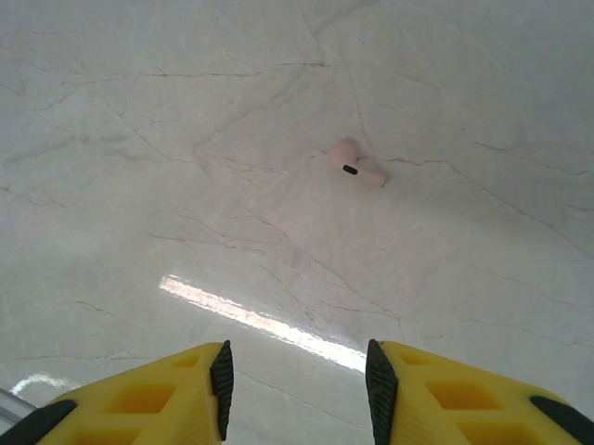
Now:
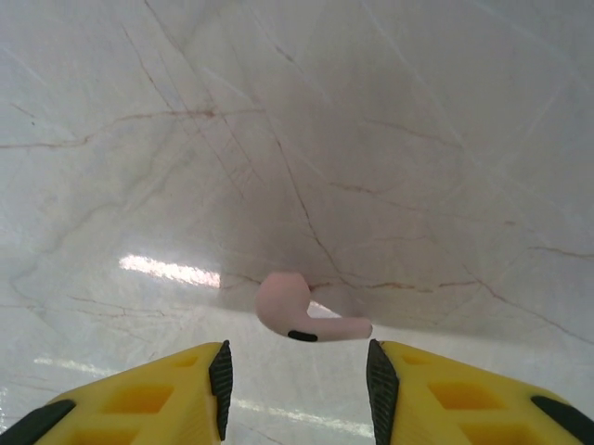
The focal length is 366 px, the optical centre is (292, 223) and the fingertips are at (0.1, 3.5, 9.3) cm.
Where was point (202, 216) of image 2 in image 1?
[307, 115]
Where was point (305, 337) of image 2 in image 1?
[351, 171]
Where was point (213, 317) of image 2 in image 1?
[300, 173]
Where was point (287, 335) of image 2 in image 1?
[342, 168]
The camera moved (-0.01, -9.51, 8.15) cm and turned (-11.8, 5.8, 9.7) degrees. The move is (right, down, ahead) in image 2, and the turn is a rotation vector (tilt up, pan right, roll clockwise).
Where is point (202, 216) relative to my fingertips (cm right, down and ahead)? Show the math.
Same point in image 1: (307, 115)
Lens distortion: small
With the camera's turn undone = (307, 115) rotated by (11.8, -5.8, -9.7) degrees = (243, 28)
Shift in y = 28 − 216 = -188 px
Pixels from centre = 28 − 223 = -195 px
Depth = (focal length × move down − pixels from centre × move ahead) ÷ shift = (366 × (-9.51) − (-195) × 8.15) ÷ (-188) = (-3480.66 − (-1589.25)) ÷ (-188) = -1891.41 ÷ (-188) = 10.1 cm
Right of the camera = (x − centre x) × depth ÷ focal length = (202 − 292) × 10.1 ÷ 366 = -2.5 cm
Down from the camera = (y − centre y) × depth ÷ focal length = (216 − 223) × 10.1 ÷ 366 = -0.2 cm
Offset = (right, down, depth) − fingertips = (-2.5, -0.2, 10.1) − (0.1, 3.5, 9.3) = (-2.6, -3.7, 0.8) cm
Between the fingers? no
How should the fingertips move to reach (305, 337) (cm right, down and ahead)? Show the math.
Same point in image 1: (351, 171)
Lens distortion: small
With the camera's turn undone = (351, 171) rotated by (11.8, -5.8, -9.7) degrees = (299, 85)
Shift in y = 85 − 337 = -252 px
Pixels from centre = 85 − 223 = -138 px
Depth = (focal length × move down − pixels from centre × move ahead) ÷ shift = (366 × (-9.51) − (-138) × 8.15) ÷ (-252) = (-3480.66 − (-1124.7)) ÷ (-252) = -2355.96 ÷ (-252) = 9.3 cm
Right of the camera = (x − centre x) × depth ÷ focal length = (305 − 292) × 9.3 ÷ 366 = 0.3 cm
Down from the camera = (y − centre y) × depth ÷ focal length = (337 − 223) × 9.3 ÷ 366 = 2.9 cm
Offset = (right, down, depth) − fingertips = (0.3, 2.9, 9.3) − (0.1, 3.5, 9.3) = (0.2, -0.6, 0.0) cm
Between the fingers? yes
